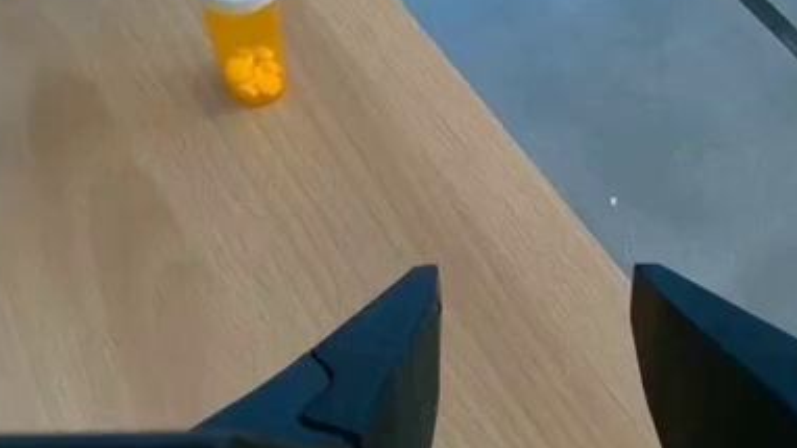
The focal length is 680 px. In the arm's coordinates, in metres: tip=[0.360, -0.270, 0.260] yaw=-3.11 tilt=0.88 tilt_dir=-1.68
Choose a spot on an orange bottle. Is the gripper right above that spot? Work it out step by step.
Orange bottle: pixel (236, 17)
Going straight down, the gripper lands at: (452, 414)
Offset right in the picture ≈ -0.075 m
Offset up in the picture ≈ 0.101 m
Picture right, in the arm's axes = (cos(yaw), sin(yaw)) = (cos(-3.11), sin(-3.11)) = (-1.000, -0.032)
Picture up, in the arm's axes = (-sin(yaw), cos(yaw)) = (0.032, -1.000)
Move = offset right × picture right + offset up × picture up = -0.075 × (-1.000, -0.032) + 0.101 × (0.032, -1.000) = (0.078, -0.099) m
New position = tip + move = (0.360, -0.270) + (0.078, -0.099) = (0.438, -0.369) m
Length of the move = √(0.078² + (-0.099)²) = 0.126 m
Lined up (within 0.02 m)? 0.126 ≥ 0.02, so no
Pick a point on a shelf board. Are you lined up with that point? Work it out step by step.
Shelf board: pixel (74, 217)
Going straight down, the gripper lands at: (452, 414)
Offset right in the picture ≈ -0.124 m
Offset up in the picture ≈ 0.055 m
Picture right, in the arm's axes = (cos(yaw), sin(yaw)) = (cos(-3.11), sin(-3.11)) = (-1.000, -0.032)
Picture up, in the arm's axes = (-sin(yaw), cos(yaw)) = (0.032, -1.000)
Move = offset right × picture right + offset up × picture up = -0.124 × (-1.000, -0.032) + 0.055 × (0.032, -1.000) = (0.126, -0.051) m
New position = tip + move = (0.360, -0.270) + (0.126, -0.051) = (0.486, -0.321) m
Length of the move = √(0.126² + (-0.051)²) = 0.136 m
Lined up (within 0.02 m)? 0.136 ≥ 0.02, so no
